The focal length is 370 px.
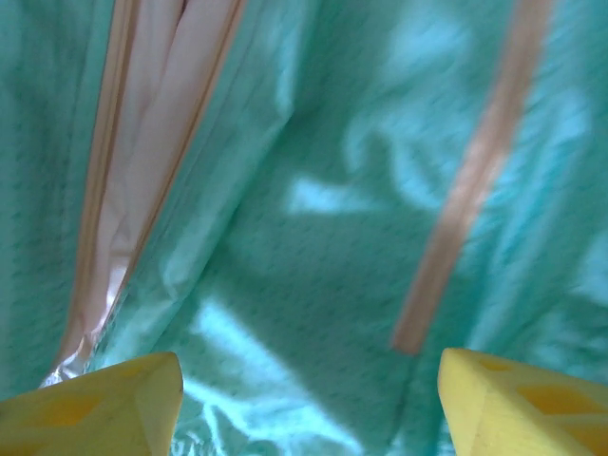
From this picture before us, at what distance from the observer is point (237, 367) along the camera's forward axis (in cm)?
15.5

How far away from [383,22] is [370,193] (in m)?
0.06

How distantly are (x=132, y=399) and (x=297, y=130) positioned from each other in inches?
3.75

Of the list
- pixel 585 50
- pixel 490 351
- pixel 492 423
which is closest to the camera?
pixel 492 423

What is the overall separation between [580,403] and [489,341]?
0.234ft

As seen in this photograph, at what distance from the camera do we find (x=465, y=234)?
5.22 inches

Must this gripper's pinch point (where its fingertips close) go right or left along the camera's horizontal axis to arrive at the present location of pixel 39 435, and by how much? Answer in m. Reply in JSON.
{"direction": "left", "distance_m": 0.044}

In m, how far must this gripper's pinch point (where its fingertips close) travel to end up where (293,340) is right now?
0.06

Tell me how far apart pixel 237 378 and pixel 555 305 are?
124 millimetres

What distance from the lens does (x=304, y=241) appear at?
0.469 feet

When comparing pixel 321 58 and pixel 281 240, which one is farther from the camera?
pixel 281 240

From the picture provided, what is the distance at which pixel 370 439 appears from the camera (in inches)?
5.83

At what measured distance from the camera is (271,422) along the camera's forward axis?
164 millimetres

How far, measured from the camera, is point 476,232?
0.429 feet

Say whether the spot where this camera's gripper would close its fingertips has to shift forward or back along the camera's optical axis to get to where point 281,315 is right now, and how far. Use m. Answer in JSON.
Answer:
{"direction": "forward", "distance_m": 0.056}

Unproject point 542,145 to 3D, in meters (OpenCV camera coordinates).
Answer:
(0.072, -0.025, 0.112)

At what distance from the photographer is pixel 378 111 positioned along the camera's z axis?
4.92 inches

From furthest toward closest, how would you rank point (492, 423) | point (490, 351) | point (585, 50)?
1. point (490, 351)
2. point (585, 50)
3. point (492, 423)

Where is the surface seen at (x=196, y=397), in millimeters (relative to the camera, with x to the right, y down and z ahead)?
(-50, 77, 168)

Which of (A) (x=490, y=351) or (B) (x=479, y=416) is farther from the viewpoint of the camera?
(A) (x=490, y=351)

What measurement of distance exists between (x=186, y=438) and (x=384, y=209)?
0.487 feet

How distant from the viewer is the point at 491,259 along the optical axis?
132 millimetres

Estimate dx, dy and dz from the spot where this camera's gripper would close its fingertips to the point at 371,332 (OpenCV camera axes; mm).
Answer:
(25, 6, 55)

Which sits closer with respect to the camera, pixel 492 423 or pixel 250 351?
pixel 492 423

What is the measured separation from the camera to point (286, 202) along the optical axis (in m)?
0.14

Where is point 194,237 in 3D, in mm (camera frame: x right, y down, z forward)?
(-41, 4, 135)

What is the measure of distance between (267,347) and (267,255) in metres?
0.04
